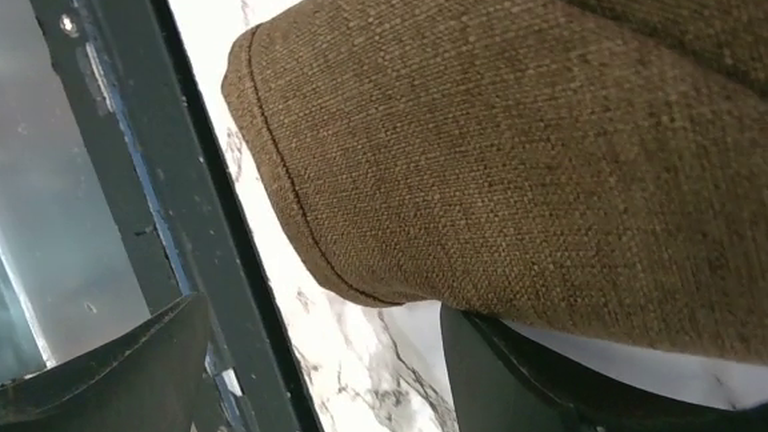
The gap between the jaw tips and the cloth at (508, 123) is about eight centimetres.
